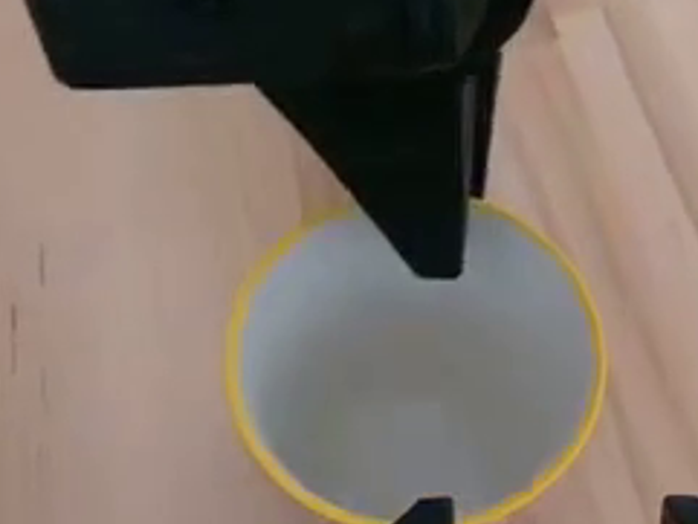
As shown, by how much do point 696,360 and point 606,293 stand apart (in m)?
0.041

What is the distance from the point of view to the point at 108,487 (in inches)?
12.05

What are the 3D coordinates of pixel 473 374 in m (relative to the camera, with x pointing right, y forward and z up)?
(0.032, 0.236, -0.029)

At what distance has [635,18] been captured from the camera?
1.341 ft

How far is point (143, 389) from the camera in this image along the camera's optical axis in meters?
0.324

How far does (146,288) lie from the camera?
34.3 centimetres

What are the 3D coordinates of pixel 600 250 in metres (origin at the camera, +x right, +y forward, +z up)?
(0.095, 0.350, 0.004)

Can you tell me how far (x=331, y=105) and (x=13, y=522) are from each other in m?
0.182

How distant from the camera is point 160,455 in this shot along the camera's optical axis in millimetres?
312

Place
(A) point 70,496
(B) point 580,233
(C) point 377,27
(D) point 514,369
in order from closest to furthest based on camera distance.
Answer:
1. (C) point 377,27
2. (D) point 514,369
3. (A) point 70,496
4. (B) point 580,233

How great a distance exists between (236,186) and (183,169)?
0.068 feet

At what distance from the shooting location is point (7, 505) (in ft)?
0.997

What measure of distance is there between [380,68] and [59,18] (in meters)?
0.042

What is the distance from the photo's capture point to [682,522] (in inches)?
3.64

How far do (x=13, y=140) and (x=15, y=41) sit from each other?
47 mm

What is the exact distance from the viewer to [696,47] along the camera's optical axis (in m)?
0.400

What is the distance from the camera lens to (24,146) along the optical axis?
37.4 cm

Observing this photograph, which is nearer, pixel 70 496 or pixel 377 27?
pixel 377 27

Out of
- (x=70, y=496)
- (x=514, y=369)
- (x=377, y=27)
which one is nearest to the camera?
(x=377, y=27)

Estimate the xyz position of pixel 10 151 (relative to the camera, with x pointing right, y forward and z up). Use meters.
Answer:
(-0.122, 0.373, 0.039)

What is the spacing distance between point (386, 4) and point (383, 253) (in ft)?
0.375

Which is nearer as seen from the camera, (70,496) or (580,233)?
(70,496)
